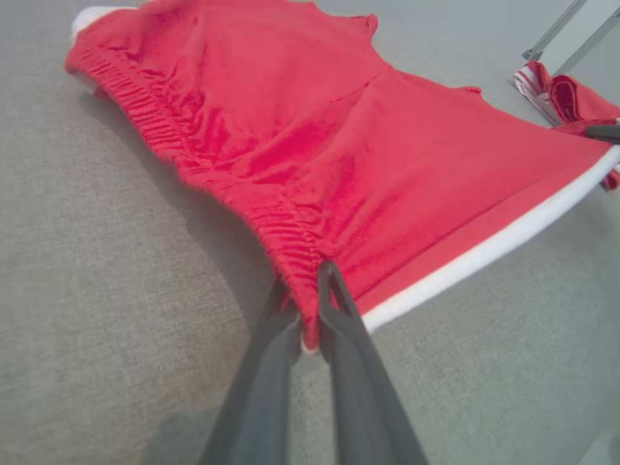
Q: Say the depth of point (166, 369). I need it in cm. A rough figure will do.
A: 12
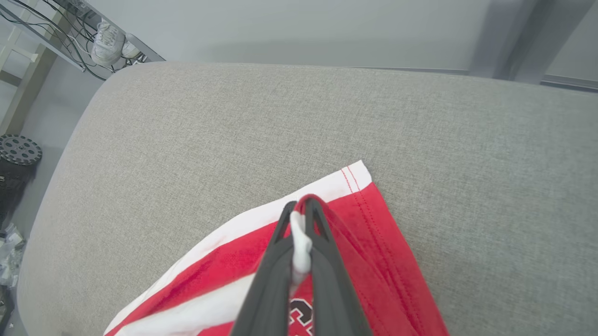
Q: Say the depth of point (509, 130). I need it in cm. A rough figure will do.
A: 14
